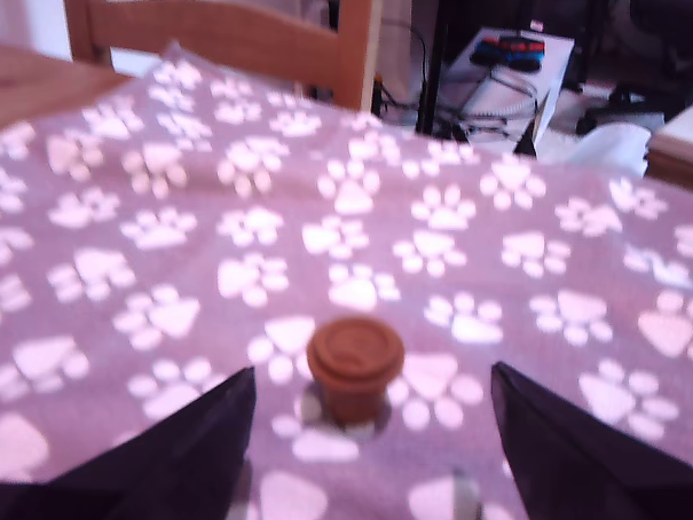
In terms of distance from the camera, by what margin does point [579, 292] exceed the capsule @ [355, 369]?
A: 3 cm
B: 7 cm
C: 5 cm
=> B
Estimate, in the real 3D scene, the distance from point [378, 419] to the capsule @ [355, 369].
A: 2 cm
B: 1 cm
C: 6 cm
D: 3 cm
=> D
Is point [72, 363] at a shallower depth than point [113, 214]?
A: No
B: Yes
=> B
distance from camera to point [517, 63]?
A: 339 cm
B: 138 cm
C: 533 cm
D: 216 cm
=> B
